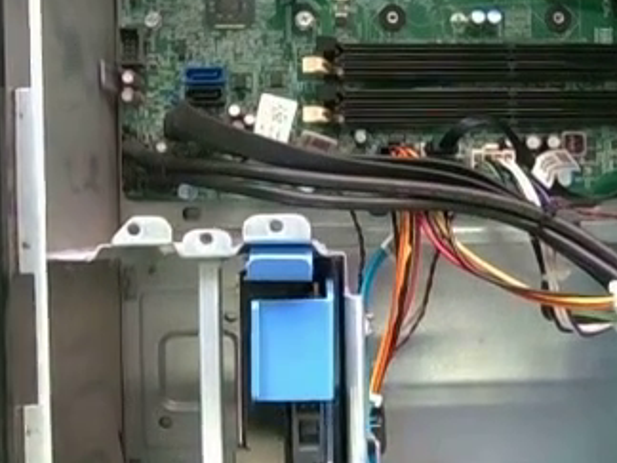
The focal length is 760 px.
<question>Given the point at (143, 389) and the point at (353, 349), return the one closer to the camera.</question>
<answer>point at (353, 349)</answer>
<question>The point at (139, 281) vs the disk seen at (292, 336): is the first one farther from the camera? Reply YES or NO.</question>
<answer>YES</answer>
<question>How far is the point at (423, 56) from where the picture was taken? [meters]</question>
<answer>0.330</answer>
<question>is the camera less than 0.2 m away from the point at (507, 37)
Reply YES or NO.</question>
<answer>NO</answer>
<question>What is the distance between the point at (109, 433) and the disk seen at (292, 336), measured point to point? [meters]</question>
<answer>0.157</answer>
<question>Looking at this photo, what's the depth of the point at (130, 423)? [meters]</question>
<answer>0.350</answer>
